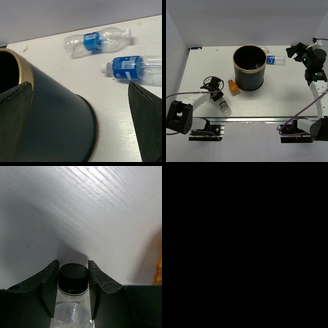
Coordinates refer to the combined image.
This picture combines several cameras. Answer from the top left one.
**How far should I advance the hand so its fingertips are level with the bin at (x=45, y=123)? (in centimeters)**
Approx. 3.6 cm.

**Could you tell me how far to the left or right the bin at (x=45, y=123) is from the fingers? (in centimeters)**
6.6 cm to the left, more or less.

